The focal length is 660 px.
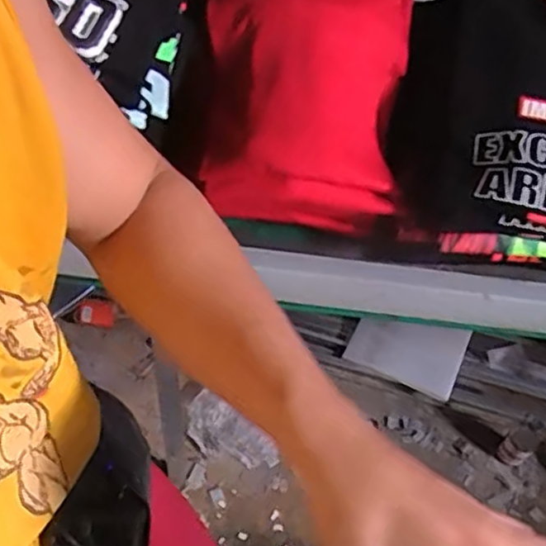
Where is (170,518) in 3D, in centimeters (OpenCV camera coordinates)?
(-11.3, 27.0, 72.5)

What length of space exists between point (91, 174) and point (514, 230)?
39.4cm

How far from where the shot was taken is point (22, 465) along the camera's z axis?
39.1cm

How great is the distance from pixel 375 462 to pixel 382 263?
386 millimetres

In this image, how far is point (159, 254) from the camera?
0.40m

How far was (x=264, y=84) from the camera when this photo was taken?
1.979ft

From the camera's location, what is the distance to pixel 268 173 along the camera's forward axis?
0.59 metres

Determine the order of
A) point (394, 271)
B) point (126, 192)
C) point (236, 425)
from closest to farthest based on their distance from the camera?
point (126, 192), point (394, 271), point (236, 425)

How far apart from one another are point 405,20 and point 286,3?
13.7 centimetres

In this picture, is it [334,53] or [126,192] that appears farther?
[334,53]

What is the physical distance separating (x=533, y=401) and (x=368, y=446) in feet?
4.61

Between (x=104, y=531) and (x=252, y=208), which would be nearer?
(x=104, y=531)

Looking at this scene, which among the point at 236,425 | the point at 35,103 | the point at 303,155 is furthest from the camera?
the point at 236,425

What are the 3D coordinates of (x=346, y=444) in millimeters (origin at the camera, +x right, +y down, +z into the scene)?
(36, 84, 324)

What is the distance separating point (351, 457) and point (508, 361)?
1422 millimetres

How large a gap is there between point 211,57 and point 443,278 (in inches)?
12.93

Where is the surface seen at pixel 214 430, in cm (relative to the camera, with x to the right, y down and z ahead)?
(-12.9, 34.6, 144.6)

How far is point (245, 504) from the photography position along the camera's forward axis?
1399mm

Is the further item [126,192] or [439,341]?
[439,341]

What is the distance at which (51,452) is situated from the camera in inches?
16.02

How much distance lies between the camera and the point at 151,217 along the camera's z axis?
40.9 cm

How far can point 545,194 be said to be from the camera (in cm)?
58.4

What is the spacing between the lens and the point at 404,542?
0.30 m
